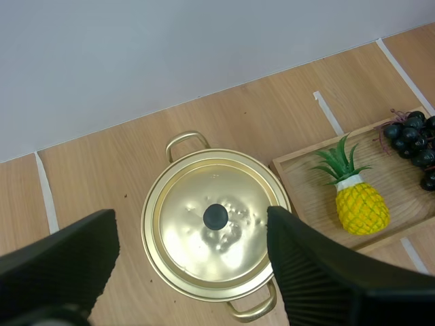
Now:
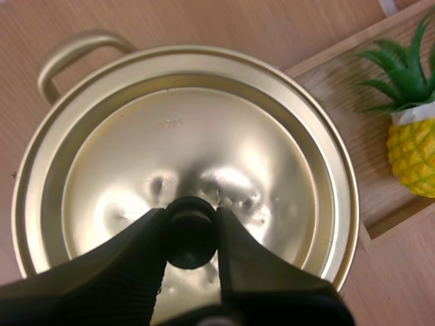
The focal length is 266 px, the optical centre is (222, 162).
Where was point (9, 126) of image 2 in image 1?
[130, 171]
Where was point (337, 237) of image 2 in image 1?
hidden
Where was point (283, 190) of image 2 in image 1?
[264, 209]
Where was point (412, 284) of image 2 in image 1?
hidden
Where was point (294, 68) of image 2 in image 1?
[282, 157]
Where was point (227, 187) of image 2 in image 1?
[234, 205]
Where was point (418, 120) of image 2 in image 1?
[345, 188]
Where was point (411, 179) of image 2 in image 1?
[346, 222]
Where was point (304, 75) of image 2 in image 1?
[289, 162]
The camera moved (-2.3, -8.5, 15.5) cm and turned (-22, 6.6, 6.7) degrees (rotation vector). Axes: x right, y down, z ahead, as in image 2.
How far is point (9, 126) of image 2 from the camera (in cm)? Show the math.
Match in image 1: (130, 171)
Lens distortion: small
With the camera's turn undone = (130, 171) rotated by (22, -6.6, -6.7) degrees = (83, 77)
Shift in x = 83 - 9 = 74 px
Pixels from centre = 83 - 222 = -139 px
Depth = (focal length * move right - pixels from centre * move ahead) / shift = (266 * (-2.3) - (-139) * 15.5) / 74 = (-611.8 - (-2154.5)) / 74 = 1542.7 / 74 = 20.8 cm
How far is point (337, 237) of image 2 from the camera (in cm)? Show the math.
Match in image 1: hidden, so can't triangulate
Estimated depth: about 14.9 cm
